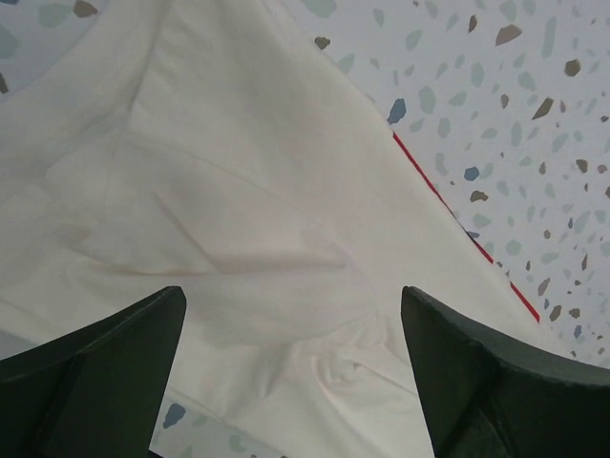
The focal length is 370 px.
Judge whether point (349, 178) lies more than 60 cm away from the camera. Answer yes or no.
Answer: no
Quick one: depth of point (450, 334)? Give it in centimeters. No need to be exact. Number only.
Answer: 10
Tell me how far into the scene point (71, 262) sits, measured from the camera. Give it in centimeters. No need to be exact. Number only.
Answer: 23
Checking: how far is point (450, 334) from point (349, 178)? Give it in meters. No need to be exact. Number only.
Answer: 0.19
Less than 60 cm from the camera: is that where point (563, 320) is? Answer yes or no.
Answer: yes
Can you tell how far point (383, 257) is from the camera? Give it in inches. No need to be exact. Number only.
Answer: 12
